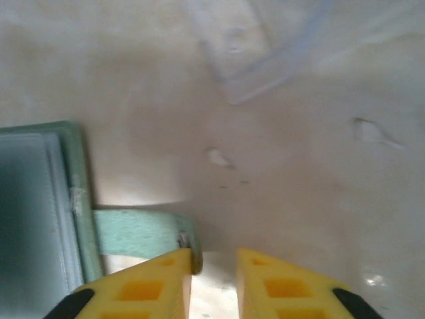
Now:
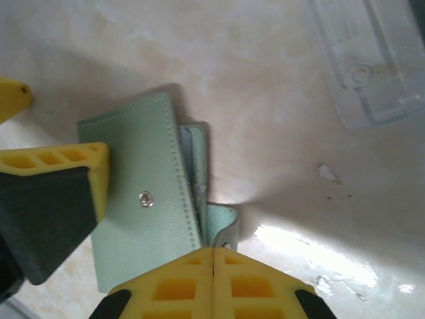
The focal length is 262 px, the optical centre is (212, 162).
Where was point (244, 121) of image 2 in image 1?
[125, 107]
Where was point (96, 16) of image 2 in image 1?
out of view
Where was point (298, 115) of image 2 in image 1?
[179, 94]
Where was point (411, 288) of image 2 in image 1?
hidden
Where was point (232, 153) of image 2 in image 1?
[117, 146]
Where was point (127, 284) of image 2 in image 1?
on the gripper
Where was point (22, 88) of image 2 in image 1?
out of view
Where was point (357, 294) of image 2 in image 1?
hidden
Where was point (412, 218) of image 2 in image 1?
[311, 200]
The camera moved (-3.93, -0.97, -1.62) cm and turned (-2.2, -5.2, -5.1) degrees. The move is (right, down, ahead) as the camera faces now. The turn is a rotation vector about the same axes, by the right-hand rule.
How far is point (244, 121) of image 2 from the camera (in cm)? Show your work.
Same point in image 1: (125, 107)
Lens distortion: small
Without the rotation = (125, 107) rotated by (2.2, 5.2, 5.1) degrees = (156, 92)
Shift in x = 156 - 244 = -88 px
Pixels from centre = 156 - 212 = -56 px
Depth = (focal length * move right - pixels from centre * move ahead) / shift = (262 * (-3.93) - (-56) * (-1.62)) / (-88) = (-1029.66 - 90.72) / (-88) = -1120.38 / (-88) = 12.7 cm
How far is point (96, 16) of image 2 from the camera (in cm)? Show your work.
Same point in image 1: out of view, so can't triangulate
Depth: about 15.1 cm
